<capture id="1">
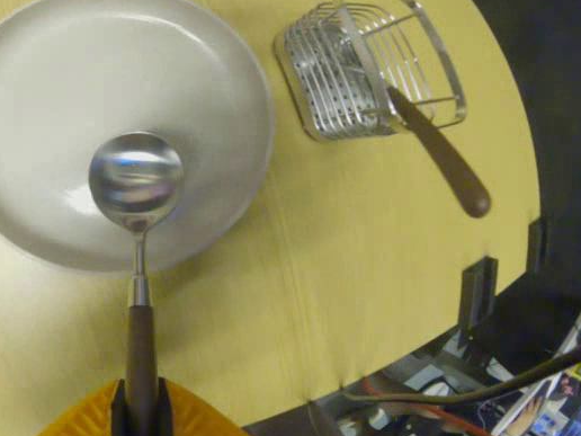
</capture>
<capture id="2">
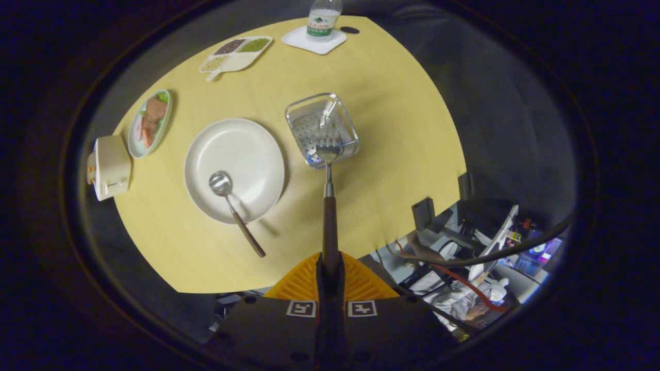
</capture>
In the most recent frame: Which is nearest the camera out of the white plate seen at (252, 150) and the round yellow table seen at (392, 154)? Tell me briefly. The white plate sits closer.
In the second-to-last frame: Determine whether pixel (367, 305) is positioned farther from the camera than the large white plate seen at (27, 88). yes
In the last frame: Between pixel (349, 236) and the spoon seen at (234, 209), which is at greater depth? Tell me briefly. Pixel (349, 236), I'd say.
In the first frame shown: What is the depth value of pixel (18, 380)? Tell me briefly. It's roughly 0.200 m from the lens.
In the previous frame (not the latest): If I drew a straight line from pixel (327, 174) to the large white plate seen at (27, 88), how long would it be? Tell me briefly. Around 0.230 m.
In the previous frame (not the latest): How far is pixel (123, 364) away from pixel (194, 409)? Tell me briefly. I get 0.164 m.
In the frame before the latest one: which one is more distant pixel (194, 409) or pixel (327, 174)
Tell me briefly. Pixel (327, 174), it's more distant.
